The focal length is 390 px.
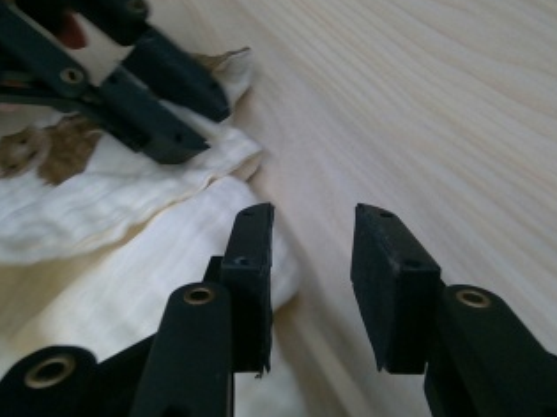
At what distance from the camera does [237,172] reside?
15.9cm

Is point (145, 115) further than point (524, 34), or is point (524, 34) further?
point (524, 34)

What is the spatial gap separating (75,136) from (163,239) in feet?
0.31

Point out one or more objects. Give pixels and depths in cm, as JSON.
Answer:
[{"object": "cloth", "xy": [78, 260], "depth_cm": 12.3}]

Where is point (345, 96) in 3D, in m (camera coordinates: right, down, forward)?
(0.031, -0.052, 0.178)

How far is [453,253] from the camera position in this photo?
0.14m

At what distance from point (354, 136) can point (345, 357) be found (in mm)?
90

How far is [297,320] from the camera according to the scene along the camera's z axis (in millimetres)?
135

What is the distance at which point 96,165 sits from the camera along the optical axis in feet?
0.53

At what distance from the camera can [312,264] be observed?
0.14m

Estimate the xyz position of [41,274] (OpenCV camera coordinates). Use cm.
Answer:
(-7.5, 2.1, 12.0)

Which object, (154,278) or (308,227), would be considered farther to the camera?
(308,227)

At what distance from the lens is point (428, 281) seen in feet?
0.23

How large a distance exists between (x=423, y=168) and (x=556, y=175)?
0.163 ft

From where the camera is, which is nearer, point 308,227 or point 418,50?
point 308,227

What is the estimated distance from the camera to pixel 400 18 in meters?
0.20

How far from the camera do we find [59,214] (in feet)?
0.45

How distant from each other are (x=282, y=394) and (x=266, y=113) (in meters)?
0.12
